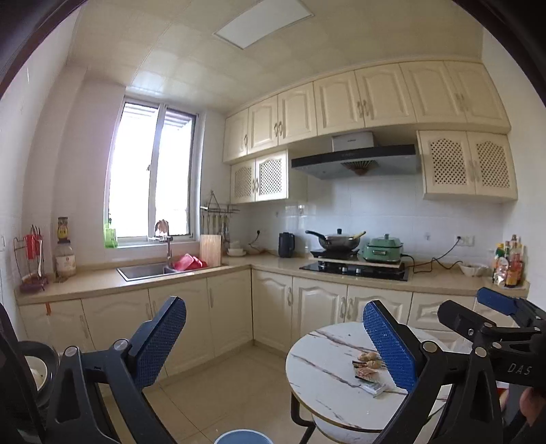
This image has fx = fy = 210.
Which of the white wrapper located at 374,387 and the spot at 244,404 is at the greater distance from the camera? The spot at 244,404 lies farther out.
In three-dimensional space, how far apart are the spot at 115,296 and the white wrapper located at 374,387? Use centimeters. About 131.8 cm, straight-line.
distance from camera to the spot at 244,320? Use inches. Maybe 72.7 in.
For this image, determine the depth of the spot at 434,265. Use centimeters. Maybe 140.3 cm.
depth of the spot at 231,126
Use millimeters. 2297 mm, roughly.
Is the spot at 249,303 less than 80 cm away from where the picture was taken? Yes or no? No
